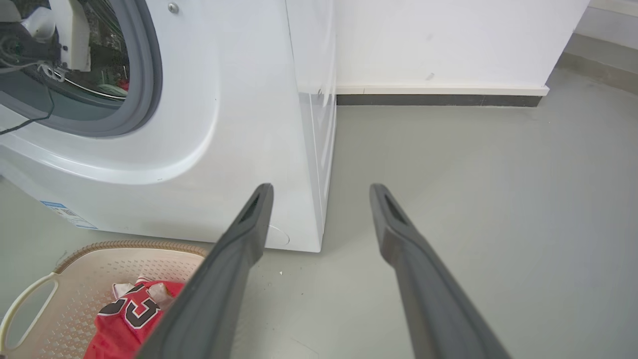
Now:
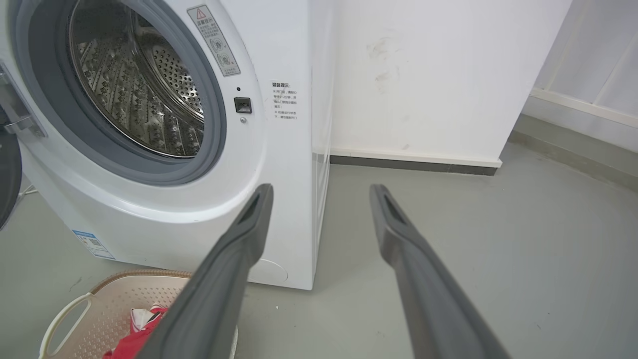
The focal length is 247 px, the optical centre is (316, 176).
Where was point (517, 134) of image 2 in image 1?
[568, 57]
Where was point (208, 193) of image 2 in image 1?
[166, 142]
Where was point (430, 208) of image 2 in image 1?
[460, 149]
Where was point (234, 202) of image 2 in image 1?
[197, 154]
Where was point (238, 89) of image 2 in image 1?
out of view
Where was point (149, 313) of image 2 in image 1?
[133, 287]
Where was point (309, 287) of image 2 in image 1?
[316, 249]
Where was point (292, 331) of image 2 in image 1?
[299, 301]
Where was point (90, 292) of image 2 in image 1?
[55, 272]
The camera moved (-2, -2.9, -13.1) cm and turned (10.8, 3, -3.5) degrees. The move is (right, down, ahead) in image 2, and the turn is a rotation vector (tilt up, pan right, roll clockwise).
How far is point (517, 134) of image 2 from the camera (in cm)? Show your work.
In image 1: (568, 57)
Lens distortion: too large to triangulate
Depth ~ 116.7 cm
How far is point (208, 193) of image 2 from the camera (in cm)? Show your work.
In image 1: (166, 142)
Lens distortion: small
With the camera's turn undone = (166, 142) rotated by (-10.8, -3, 3.5) degrees = (151, 179)
Shift in x = 151 - 208 = -57 px
Pixels from centre = 151 - 316 = -165 px
Depth = (focal length * move right - pixels from centre * move ahead) / shift = (247 * (-2) - (-165) * (-13.1)) / (-57) = (-494 - 2161.5) / (-57) = -2655.5 / (-57) = 46.6 cm
